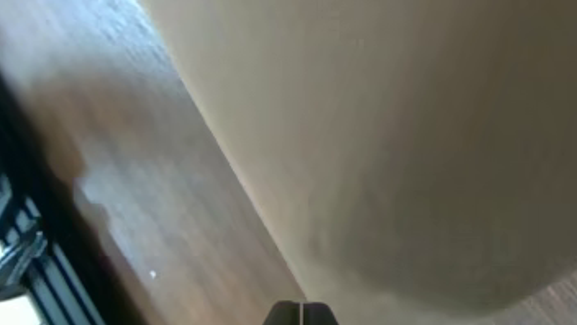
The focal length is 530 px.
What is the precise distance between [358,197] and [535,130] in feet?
0.117

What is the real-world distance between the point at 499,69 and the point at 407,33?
0.060 feet

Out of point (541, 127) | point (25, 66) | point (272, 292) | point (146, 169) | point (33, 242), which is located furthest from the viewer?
point (25, 66)

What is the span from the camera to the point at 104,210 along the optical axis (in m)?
0.356

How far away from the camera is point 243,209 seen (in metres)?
0.289

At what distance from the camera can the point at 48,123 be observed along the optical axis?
0.381 m

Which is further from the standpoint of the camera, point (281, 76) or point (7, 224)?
point (7, 224)

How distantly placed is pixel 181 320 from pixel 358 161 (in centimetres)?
25.2

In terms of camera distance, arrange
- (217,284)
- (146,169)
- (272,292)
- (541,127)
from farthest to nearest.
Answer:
1. (146,169)
2. (217,284)
3. (272,292)
4. (541,127)

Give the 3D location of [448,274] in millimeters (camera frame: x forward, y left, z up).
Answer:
(104, -31, -22)

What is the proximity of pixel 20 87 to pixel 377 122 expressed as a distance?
36.7 cm

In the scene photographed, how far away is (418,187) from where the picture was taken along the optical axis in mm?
103

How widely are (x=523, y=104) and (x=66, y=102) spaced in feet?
1.102

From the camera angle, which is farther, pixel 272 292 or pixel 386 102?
pixel 272 292

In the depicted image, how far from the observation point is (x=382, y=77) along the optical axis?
0.339 ft

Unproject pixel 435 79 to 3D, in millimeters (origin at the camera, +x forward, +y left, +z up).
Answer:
(100, -28, 16)

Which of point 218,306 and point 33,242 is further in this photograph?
point 33,242

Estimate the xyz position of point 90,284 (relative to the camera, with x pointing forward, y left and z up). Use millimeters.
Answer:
(352, 127, -78)

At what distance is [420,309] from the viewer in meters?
0.107

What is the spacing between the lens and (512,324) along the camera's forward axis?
8.55 inches

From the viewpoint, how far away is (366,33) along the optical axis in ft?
0.341

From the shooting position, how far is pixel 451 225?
102 millimetres

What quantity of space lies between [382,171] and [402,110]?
13 millimetres
